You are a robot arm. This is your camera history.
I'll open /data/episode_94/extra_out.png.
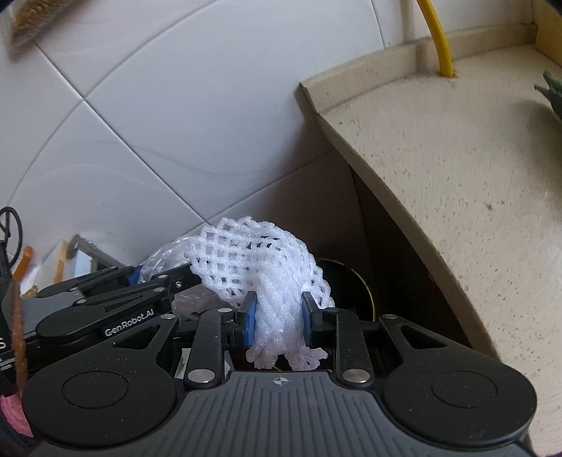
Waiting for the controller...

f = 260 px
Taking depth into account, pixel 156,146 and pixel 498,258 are 14.5 inches apart.
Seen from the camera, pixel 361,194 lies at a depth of 16.5 inches.
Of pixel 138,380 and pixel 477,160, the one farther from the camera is pixel 477,160.
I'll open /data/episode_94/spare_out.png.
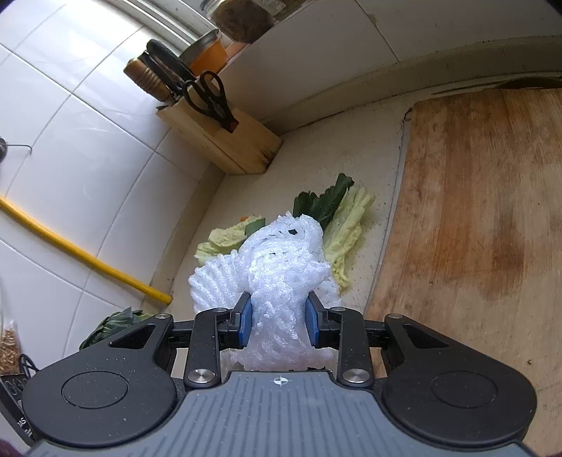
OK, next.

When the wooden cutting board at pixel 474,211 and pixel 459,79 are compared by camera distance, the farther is pixel 459,79.
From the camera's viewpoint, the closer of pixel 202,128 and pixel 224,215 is pixel 202,128.
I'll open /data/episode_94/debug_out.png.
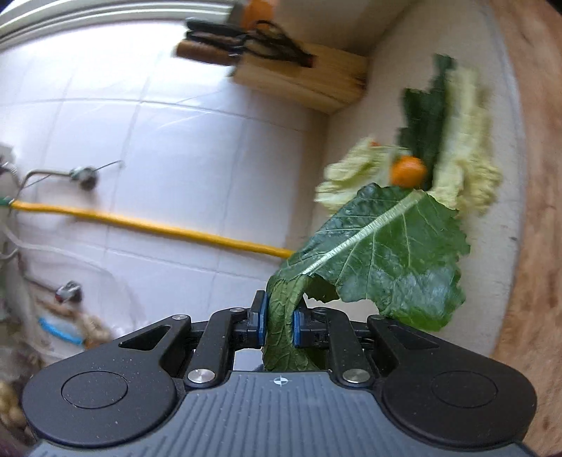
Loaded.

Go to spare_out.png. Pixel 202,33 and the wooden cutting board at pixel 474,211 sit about 24.4 inches from each other.
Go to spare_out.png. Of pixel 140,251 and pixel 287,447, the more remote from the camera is pixel 140,251.
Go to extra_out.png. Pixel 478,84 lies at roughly 9.7 inches from the camera.
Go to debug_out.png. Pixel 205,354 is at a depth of 2.6 inches.
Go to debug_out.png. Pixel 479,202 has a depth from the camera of 5.5 inches.
